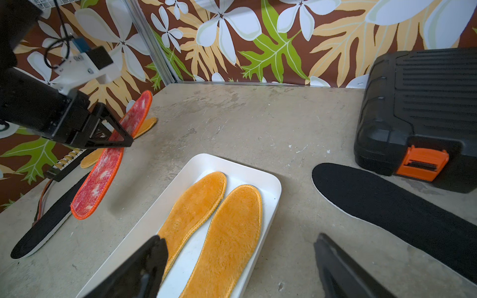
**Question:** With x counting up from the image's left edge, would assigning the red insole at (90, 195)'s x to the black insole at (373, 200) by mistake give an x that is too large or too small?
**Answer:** Too small

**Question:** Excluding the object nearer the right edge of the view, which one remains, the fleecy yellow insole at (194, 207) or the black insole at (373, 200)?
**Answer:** The fleecy yellow insole

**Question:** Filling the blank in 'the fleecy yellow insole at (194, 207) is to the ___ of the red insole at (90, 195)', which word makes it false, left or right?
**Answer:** Left

